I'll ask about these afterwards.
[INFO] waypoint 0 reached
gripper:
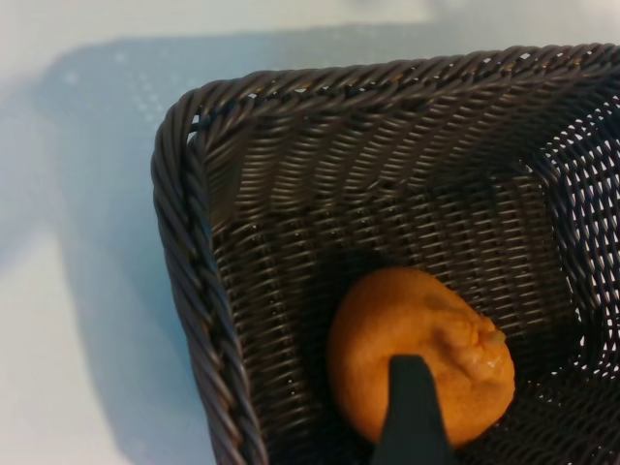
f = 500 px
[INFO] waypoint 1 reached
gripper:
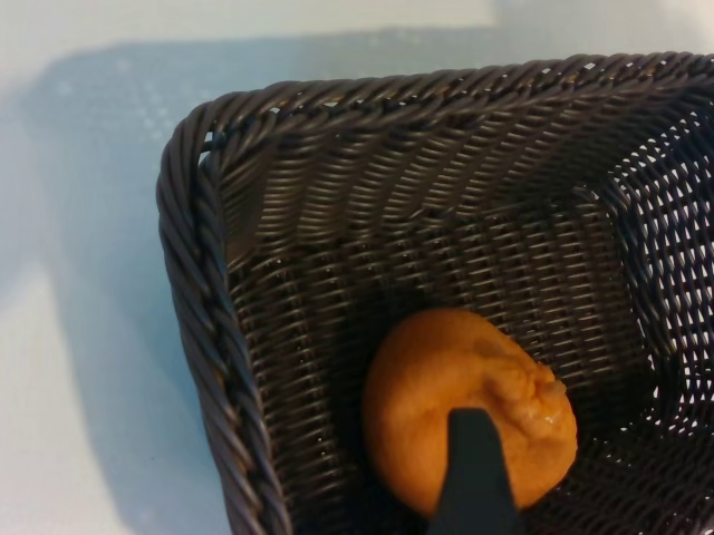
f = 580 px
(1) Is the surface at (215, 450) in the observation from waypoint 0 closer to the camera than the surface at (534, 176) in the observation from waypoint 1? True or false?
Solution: true
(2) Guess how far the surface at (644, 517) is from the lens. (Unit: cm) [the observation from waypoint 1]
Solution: 13.1cm
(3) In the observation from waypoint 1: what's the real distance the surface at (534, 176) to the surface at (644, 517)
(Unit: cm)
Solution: 8.3cm
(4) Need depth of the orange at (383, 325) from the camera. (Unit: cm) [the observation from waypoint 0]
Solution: 11.9cm
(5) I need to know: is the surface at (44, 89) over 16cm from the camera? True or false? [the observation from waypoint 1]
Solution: false
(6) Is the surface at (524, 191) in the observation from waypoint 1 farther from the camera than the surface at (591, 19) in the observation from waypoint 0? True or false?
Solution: false
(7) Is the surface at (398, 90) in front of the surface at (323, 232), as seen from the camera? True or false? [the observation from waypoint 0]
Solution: true
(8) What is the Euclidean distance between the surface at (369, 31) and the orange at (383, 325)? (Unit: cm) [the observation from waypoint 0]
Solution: 9.9cm
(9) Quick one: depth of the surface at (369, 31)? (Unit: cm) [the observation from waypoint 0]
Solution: 16.6cm
